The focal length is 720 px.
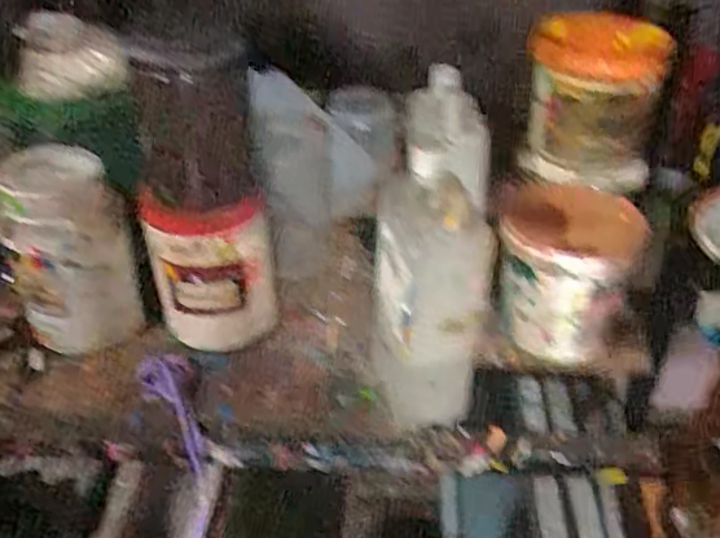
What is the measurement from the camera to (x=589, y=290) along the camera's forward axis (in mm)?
603

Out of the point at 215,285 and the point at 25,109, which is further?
the point at 25,109

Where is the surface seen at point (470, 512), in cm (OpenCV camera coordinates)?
(13.3, 29.5, 85.3)

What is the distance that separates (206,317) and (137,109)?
0.641ft

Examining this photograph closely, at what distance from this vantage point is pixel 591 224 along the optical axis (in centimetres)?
69.7

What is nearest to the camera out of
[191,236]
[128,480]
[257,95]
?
[191,236]

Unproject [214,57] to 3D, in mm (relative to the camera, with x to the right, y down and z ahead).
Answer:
(-108, -159, 565)

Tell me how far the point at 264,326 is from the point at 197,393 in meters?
0.091

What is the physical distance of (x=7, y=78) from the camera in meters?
0.727

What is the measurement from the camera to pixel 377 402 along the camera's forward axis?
64.1 centimetres

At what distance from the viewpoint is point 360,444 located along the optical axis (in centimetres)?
61.2

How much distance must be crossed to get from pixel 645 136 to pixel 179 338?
475mm

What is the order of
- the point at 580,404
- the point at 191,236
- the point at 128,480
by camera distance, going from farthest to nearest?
1. the point at 580,404
2. the point at 128,480
3. the point at 191,236

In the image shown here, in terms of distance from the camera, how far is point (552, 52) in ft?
2.210

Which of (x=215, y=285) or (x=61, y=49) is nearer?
(x=215, y=285)

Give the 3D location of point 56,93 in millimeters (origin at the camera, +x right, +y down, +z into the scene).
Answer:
(-284, -164, 719)

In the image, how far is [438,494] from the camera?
860mm

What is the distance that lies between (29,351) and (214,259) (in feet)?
0.672

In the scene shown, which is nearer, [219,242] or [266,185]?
[219,242]

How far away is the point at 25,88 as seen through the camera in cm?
72.6

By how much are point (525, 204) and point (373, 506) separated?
0.422 m

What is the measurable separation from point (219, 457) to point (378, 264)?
0.713 feet

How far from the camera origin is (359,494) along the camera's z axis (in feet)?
2.925
